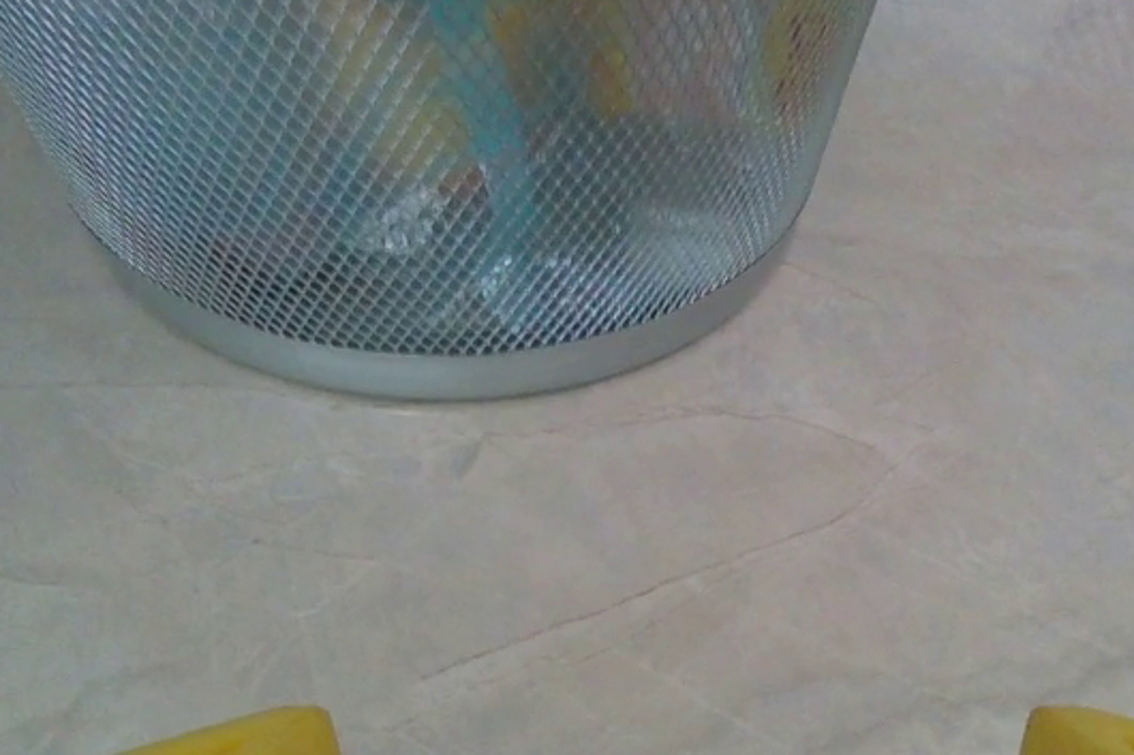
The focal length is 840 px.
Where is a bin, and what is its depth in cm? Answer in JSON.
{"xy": [428, 135], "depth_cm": 15.2}
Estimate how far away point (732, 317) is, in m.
0.231
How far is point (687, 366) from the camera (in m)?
0.218
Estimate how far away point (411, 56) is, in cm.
14.1
